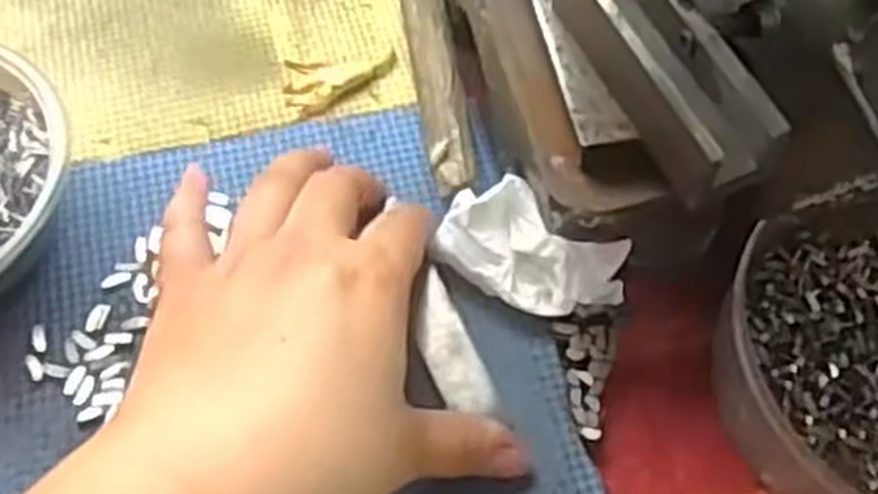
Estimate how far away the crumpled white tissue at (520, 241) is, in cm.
37.1
